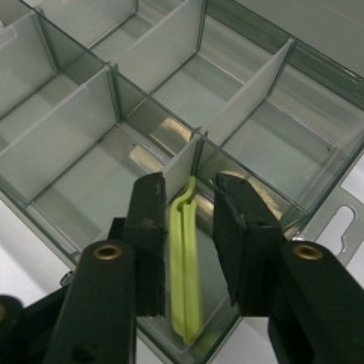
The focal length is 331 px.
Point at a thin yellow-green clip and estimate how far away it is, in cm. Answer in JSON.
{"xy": [184, 256], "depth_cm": 13.5}
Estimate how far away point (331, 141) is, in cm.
16.6
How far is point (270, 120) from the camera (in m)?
0.171
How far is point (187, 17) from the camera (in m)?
0.156
